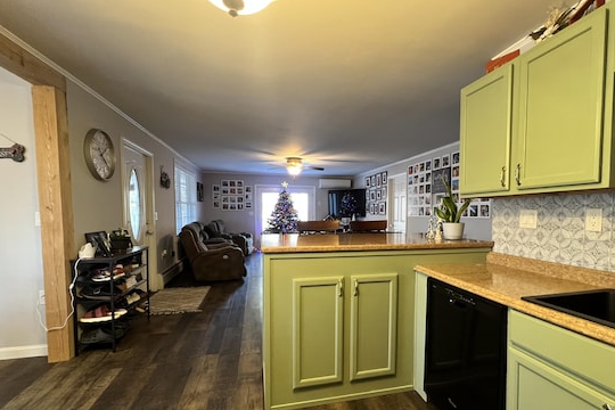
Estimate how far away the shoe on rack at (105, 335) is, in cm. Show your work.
Opposite edges: (79, 336), (125, 333)
Physical size ≈ 39.3 cm
Size in pixels = √((125 − 79)² + (336 − 333)²) = 46 px
Focal length ≈ 320 px
Depth = focal length × physical size / size in pixels = 320 × 39.3 / 46 = 273.4 cm
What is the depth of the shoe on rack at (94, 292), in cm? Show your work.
Opposite edges: (76, 292), (111, 294)
Physical size ≈ 29.5 cm
Size in pixels = √((111 − 76)² + (294 − 292)²) = 35 px
Depth = focal length × physical size / size in pixels = 320 × 29.5 / 35 = 269.7 cm
